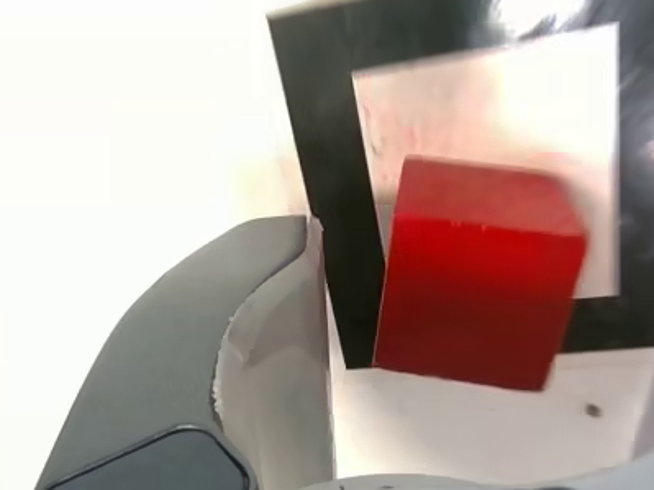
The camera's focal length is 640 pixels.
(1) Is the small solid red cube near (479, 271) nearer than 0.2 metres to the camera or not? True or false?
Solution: True
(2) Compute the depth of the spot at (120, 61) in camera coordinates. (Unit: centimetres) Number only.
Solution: 17.2
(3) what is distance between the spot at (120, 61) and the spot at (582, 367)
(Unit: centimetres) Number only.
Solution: 15.7
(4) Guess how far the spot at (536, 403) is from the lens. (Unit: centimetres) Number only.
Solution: 19.6
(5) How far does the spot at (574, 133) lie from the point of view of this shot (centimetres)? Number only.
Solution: 16.1
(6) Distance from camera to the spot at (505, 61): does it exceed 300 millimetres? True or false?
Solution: False
